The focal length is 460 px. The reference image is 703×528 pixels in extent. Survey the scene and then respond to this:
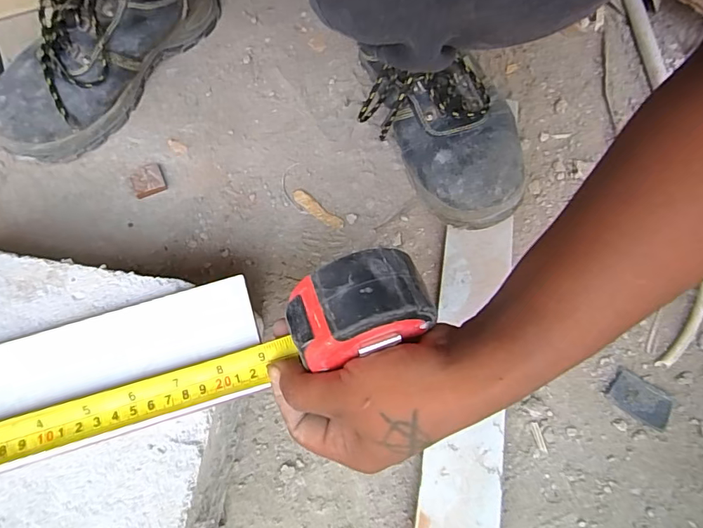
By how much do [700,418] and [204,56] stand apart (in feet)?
1.963

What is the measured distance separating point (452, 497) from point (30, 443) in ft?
0.910

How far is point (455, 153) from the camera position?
39.5 centimetres

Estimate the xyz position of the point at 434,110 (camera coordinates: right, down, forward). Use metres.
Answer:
(0.074, -0.136, 0.407)

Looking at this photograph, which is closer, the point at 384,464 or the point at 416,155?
the point at 384,464

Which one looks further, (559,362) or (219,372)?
(219,372)

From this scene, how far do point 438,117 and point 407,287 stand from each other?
0.236 m

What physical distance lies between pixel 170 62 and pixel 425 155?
308 mm

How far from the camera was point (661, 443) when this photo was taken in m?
0.382

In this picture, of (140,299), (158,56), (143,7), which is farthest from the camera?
(158,56)

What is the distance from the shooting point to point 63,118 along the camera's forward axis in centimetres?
42.5

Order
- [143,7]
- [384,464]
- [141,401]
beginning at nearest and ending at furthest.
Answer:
[384,464], [141,401], [143,7]

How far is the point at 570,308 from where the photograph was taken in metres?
0.203

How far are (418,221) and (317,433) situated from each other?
0.247 metres

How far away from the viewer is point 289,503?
0.354 m

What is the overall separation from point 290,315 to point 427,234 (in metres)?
0.240

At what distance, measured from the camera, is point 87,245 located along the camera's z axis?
1.408 ft

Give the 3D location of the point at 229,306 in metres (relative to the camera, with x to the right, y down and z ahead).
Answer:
(-0.076, 0.026, 0.288)

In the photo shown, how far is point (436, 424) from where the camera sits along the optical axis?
216mm

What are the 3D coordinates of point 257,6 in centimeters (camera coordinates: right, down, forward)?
(-11.1, -30.5, 54.6)

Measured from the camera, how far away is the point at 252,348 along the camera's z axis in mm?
274

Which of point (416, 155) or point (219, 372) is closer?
point (219, 372)

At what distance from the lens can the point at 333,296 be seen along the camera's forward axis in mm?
218
